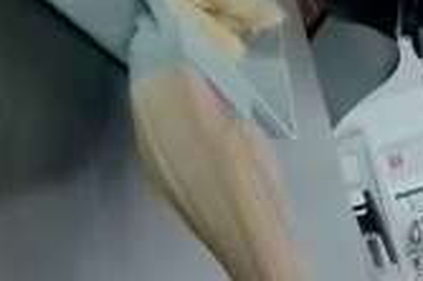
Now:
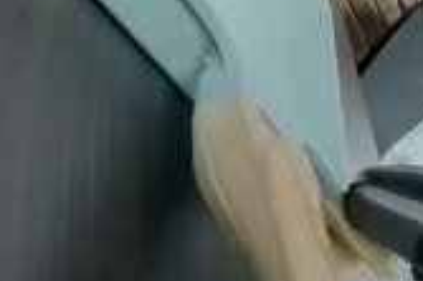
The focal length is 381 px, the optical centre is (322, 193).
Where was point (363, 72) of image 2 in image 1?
[312, 37]
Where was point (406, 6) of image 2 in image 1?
out of view
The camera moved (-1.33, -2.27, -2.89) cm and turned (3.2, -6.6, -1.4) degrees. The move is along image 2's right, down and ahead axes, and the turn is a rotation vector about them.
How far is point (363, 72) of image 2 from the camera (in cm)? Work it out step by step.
In image 1: (312, 37)
Lens distortion: too large to triangulate
Depth by eye: about 78.2 cm
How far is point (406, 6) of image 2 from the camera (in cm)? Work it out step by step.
In image 1: out of view, so can't triangulate
Depth by eye: about 92.9 cm
